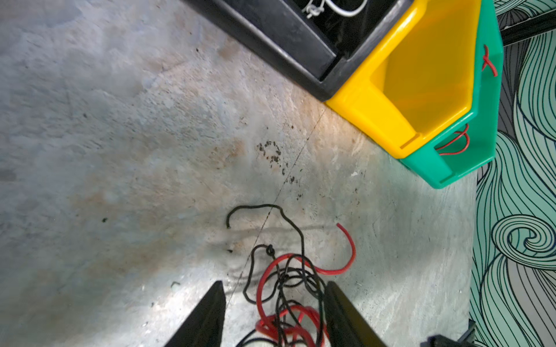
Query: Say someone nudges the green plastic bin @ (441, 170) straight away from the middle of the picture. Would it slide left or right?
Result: Right
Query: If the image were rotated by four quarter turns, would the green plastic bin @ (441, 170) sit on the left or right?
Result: Right
